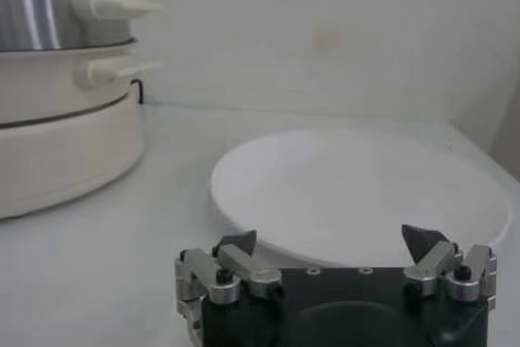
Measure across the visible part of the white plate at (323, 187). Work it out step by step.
Physical size ≈ 29.0 cm
Edges: (212, 198), (506, 198)
Apparent size = 506 - 212 = 294 px
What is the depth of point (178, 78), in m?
0.70
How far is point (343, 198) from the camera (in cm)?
39.8
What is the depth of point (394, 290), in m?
0.15
